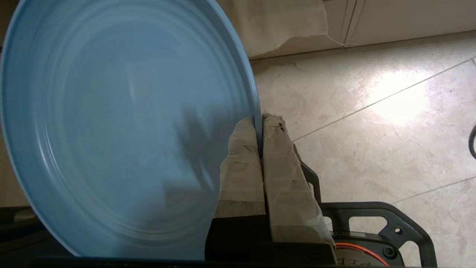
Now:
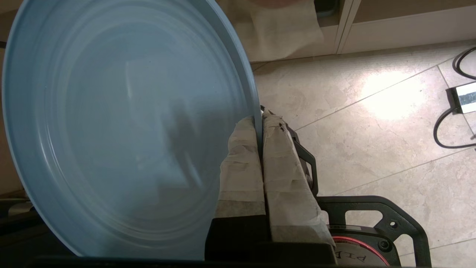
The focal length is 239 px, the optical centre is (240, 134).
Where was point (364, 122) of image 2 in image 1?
[379, 130]
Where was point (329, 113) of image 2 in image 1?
[335, 120]
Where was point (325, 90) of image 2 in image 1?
[330, 91]
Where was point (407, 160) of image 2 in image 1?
[434, 178]
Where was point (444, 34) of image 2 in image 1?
out of view
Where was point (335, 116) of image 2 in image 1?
[343, 123]
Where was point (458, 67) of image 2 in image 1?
out of view
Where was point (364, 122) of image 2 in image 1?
[378, 130]
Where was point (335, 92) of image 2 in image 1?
[342, 94]
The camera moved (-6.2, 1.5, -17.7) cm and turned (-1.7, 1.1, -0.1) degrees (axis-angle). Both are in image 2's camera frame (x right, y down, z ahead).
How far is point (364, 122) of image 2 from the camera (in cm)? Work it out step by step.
Match in image 1: (379, 130)
Lens distortion: small
With the camera's turn undone = (379, 130) rotated by (1.7, -1.1, 0.1) degrees = (373, 123)
Shift in x = 373 - 364 = 9 px, too small to triangulate
Depth by eye ≈ 98.6 cm
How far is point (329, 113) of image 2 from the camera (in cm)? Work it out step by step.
Match in image 1: (335, 120)
Lens distortion: small
With the camera's turn undone = (335, 120) rotated by (1.7, -1.1, 0.1) degrees = (330, 113)
Shift in x = 330 - 329 = 1 px, too small to triangulate
Depth by eye ≈ 102.6 cm
